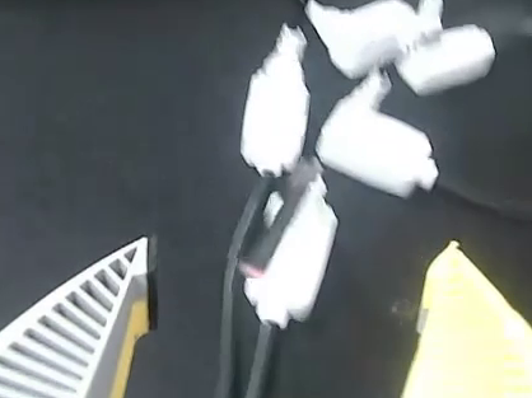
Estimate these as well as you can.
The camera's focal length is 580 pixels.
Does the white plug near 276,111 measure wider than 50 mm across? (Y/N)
N.
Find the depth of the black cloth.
Approx. 326 mm.
